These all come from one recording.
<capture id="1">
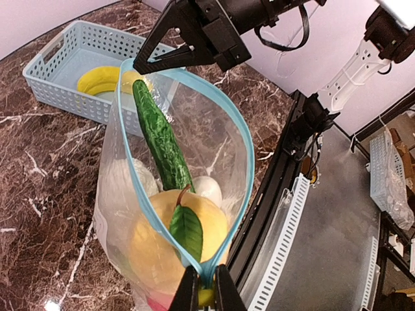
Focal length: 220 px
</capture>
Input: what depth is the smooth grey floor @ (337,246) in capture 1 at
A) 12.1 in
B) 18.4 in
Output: B
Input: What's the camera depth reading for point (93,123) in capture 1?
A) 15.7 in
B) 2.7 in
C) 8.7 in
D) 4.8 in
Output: A
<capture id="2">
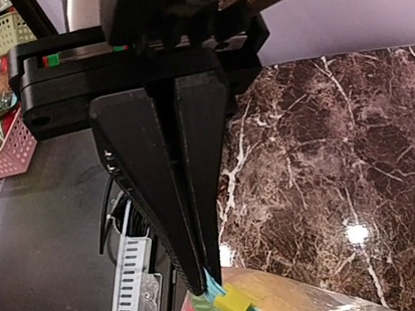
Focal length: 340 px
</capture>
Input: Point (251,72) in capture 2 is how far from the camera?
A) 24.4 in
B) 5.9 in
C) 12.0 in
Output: B
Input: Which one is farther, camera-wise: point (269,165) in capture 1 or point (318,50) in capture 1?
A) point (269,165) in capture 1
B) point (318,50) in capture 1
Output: B
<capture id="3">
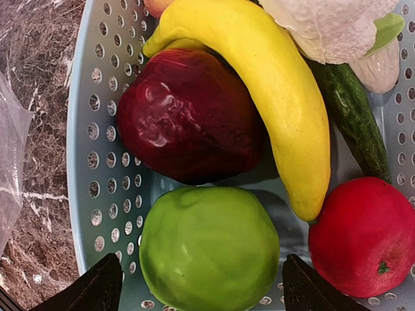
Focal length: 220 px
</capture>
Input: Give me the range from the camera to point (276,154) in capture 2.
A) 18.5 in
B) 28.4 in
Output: A
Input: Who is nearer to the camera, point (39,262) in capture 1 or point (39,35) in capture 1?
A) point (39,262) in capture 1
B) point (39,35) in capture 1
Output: A
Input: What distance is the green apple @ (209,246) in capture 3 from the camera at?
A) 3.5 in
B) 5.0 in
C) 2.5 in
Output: A
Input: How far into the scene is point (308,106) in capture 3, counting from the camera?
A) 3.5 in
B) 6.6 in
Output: A
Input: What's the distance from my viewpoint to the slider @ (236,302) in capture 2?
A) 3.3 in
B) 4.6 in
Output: B
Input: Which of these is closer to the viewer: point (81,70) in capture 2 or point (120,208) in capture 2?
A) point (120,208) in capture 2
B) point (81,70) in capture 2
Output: B
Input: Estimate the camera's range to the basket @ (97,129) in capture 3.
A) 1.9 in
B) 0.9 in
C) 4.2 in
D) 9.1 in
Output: C
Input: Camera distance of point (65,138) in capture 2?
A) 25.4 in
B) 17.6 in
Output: A
